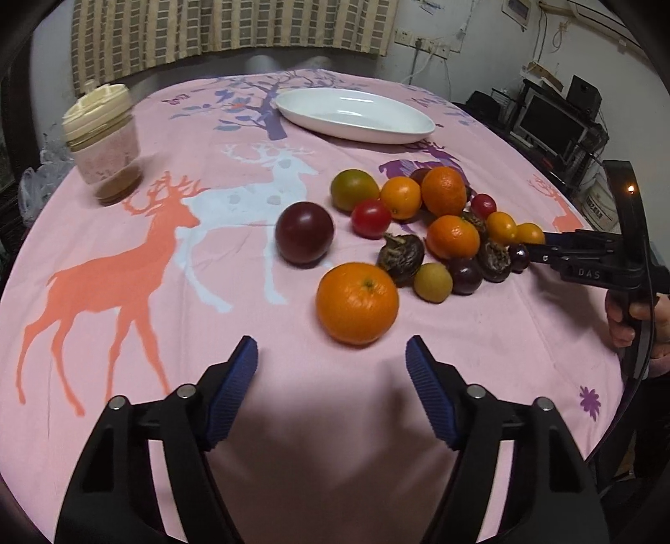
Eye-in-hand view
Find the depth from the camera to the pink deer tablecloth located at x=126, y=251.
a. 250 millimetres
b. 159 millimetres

b.

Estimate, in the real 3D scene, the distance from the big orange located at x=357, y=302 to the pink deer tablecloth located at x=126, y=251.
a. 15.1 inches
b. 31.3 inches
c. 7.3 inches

c.

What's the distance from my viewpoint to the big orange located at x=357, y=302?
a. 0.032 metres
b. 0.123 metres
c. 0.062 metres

b.

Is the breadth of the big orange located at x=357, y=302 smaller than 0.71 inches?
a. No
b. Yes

a.

